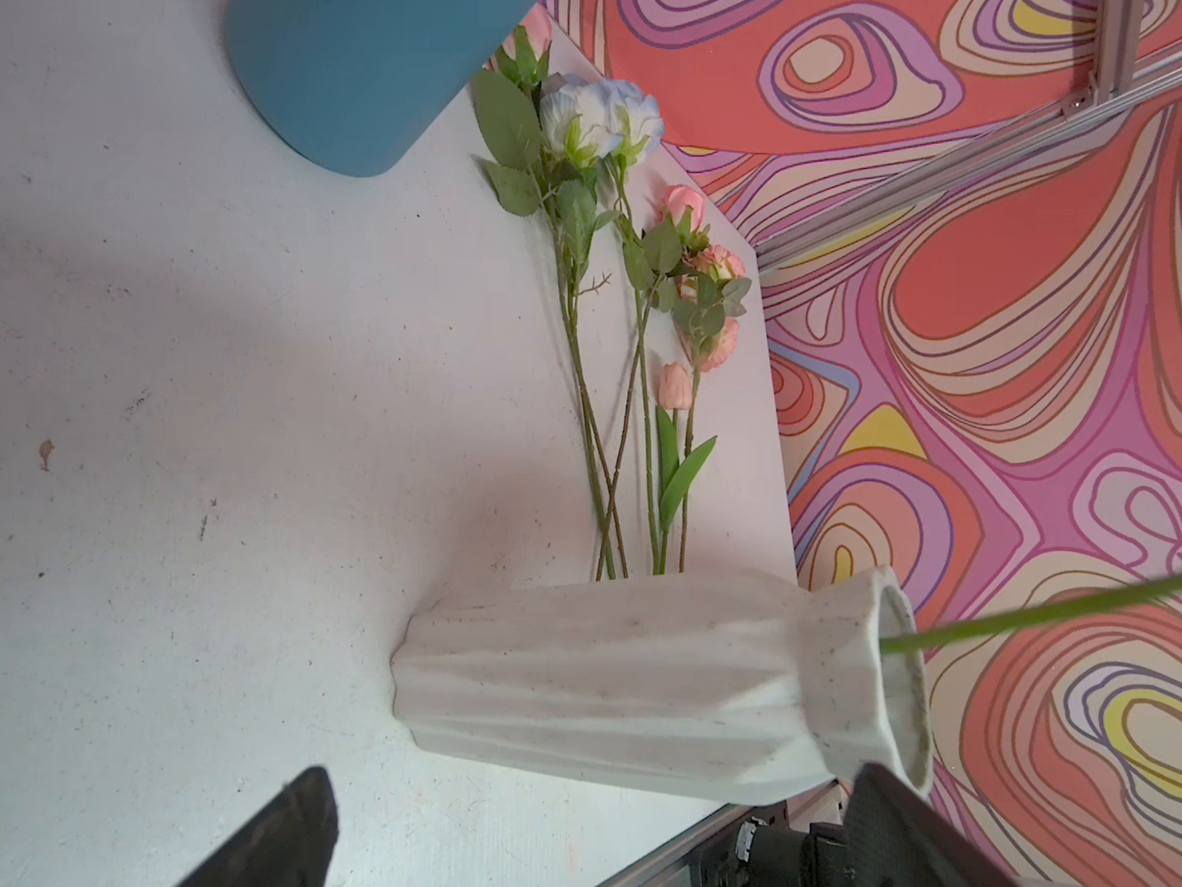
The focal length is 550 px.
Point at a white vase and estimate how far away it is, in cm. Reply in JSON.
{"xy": [695, 684], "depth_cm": 18.2}
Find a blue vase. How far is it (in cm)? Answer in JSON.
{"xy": [349, 70], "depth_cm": 26.1}
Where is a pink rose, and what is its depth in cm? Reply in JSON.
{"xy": [683, 197], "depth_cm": 63.4}
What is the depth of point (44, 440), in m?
0.20
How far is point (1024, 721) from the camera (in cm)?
63.9
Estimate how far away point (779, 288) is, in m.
0.92
